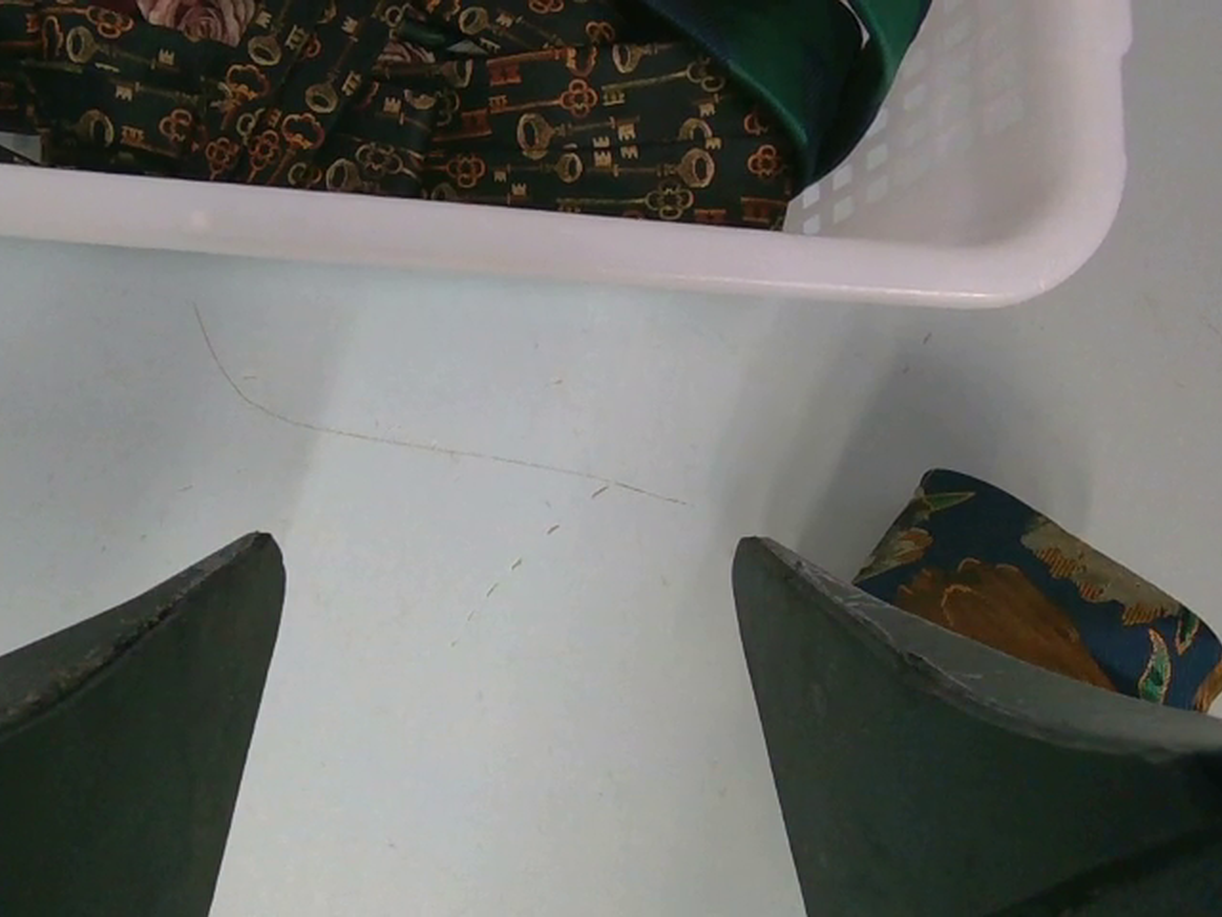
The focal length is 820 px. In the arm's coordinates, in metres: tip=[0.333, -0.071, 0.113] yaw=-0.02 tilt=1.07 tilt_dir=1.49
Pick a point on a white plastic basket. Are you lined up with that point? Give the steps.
White plastic basket: pixel (961, 214)
Going straight down, the gripper lands at: (464, 580)
Gap right in the image ≈ 0.116 m
Gap up in the image ≈ 0.085 m
Image right, in the arm's axes = (cos(yaw), sin(yaw)) = (cos(-0.02), sin(-0.02)) = (1.000, -0.020)
Image up, in the arm's axes = (-sin(yaw), cos(yaw)) = (0.020, 1.000)
Move = gap right * image right + gap up * image up = 0.116 * (1.000, -0.020) + 0.085 * (0.020, 1.000) = (0.118, 0.083) m
Goal = tip + move = (0.333, -0.071) + (0.118, 0.083) = (0.451, 0.012) m
Length of the move = sqrt(0.118^2 + 0.083^2) = 0.144 m
Lined up (within 0.02 m)? 0.144 >= 0.02, so no
